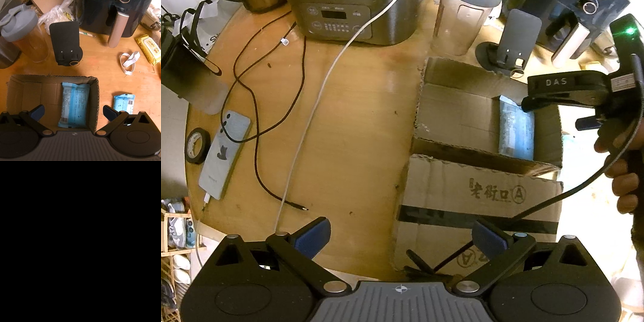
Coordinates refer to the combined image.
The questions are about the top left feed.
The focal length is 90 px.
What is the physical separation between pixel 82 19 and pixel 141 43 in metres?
0.26

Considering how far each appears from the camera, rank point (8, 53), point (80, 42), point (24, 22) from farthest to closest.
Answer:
point (80, 42) > point (8, 53) > point (24, 22)

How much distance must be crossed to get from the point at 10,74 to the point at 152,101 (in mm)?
556

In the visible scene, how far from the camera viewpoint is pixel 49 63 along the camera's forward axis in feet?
0.95

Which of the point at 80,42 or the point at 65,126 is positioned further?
the point at 80,42

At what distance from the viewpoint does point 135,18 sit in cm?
21.7

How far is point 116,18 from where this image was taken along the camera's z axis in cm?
18.5

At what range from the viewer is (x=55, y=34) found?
185 millimetres

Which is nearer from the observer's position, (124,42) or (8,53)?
(8,53)

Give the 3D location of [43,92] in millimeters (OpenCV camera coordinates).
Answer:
(-111, 36, 261)

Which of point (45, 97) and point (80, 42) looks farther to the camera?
point (80, 42)

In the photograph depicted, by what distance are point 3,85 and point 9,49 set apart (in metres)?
0.15

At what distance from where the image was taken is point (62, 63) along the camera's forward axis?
248mm

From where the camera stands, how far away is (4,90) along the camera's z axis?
0.26 meters

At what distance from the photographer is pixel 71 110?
228 mm

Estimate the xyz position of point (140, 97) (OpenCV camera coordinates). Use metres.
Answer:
(0.213, 0.057, 0.274)

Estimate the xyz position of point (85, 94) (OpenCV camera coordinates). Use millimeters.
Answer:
(15, 37, 244)

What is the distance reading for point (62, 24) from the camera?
0.555ft

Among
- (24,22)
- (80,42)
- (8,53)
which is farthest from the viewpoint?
(80,42)

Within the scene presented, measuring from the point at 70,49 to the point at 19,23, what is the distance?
0.14 m

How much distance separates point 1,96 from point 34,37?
262 millimetres

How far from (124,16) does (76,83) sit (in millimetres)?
229

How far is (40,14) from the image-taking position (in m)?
0.33
